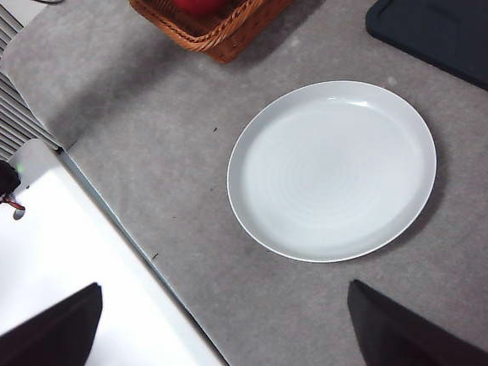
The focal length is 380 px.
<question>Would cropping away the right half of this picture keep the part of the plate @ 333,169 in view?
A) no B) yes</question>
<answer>A)</answer>
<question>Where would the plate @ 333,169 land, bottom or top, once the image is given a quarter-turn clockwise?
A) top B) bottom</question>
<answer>B)</answer>
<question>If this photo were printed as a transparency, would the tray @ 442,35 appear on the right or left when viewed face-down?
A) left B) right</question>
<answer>A)</answer>
